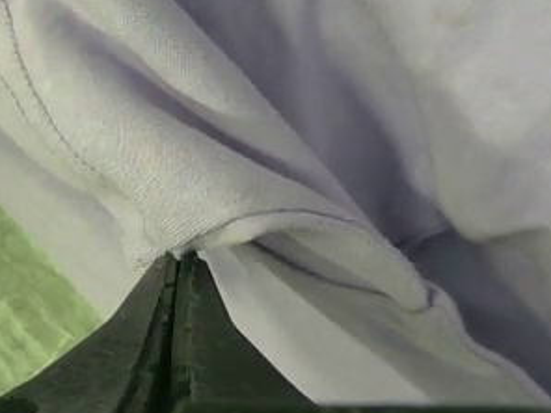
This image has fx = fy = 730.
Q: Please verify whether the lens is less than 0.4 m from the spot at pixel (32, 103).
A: Yes.
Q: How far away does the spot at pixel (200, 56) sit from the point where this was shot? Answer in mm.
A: Somewhere near 146 mm.
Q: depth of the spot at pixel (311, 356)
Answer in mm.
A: 173 mm from the camera.
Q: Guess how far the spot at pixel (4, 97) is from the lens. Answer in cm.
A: About 15.8 cm.
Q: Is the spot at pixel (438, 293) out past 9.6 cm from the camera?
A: Yes.
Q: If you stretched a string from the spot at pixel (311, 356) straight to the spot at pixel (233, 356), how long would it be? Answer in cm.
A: Around 8.1 cm.
